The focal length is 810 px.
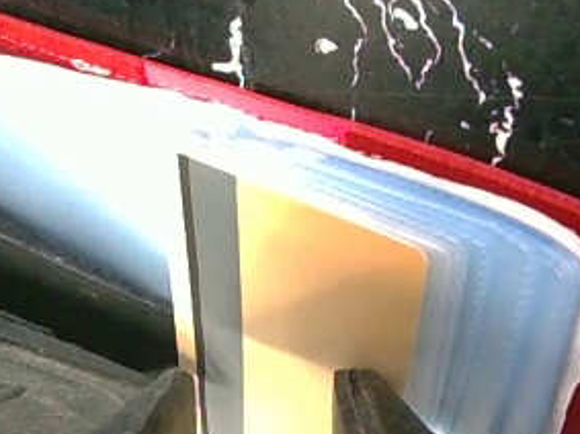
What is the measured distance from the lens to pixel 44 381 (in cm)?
15.3

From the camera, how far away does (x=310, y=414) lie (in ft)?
0.54

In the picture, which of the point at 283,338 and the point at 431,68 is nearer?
the point at 431,68

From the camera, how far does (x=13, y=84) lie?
0.541 ft

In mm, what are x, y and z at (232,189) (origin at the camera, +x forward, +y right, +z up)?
(143, -10, 5)

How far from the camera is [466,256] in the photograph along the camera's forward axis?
0.400ft

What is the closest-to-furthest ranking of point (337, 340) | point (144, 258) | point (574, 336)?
point (574, 336), point (337, 340), point (144, 258)

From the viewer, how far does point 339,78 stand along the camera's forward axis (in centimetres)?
13.0

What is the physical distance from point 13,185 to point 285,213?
74 mm

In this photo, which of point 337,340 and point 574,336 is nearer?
point 574,336

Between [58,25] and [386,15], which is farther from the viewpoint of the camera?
[58,25]

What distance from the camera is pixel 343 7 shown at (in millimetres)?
123

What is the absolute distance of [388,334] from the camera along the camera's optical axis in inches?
5.48

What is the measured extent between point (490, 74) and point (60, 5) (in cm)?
9.0

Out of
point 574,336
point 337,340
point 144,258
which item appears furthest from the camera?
point 144,258

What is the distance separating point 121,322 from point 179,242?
1.21 inches

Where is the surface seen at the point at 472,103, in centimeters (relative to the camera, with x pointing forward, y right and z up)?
(11.8, 2.6, 1.6)

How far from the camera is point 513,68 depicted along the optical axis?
0.365 feet

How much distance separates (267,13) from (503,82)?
4.1 centimetres

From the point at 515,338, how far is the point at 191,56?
2.95 inches

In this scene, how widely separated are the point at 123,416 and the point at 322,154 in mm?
52

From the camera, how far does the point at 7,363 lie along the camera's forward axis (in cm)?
15.1

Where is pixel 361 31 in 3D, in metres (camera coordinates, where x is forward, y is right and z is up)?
(0.123, 0.011, 0.027)
